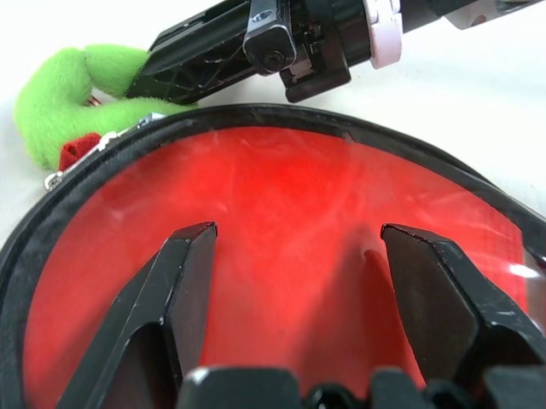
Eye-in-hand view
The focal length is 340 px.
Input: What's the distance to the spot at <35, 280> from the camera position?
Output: Around 0.094 m.
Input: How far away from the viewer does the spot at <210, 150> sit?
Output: 0.135 m.
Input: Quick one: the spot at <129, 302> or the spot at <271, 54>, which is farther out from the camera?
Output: the spot at <271, 54>
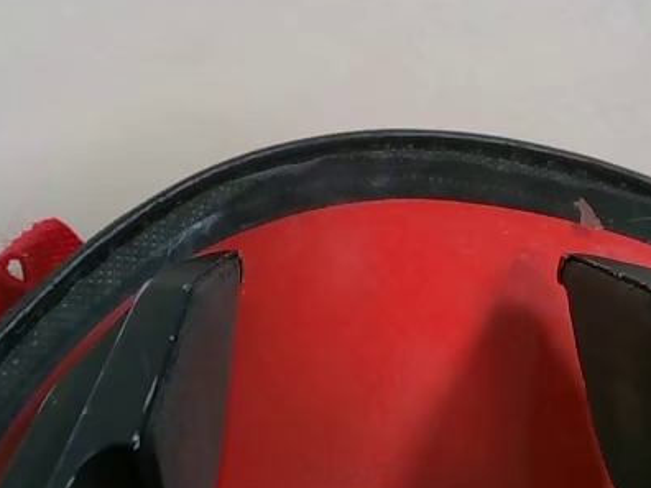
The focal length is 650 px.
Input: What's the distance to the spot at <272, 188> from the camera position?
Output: Around 0.122 m.
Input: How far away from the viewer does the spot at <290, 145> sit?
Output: 0.124 m.
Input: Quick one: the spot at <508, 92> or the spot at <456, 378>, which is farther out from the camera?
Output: the spot at <508, 92>
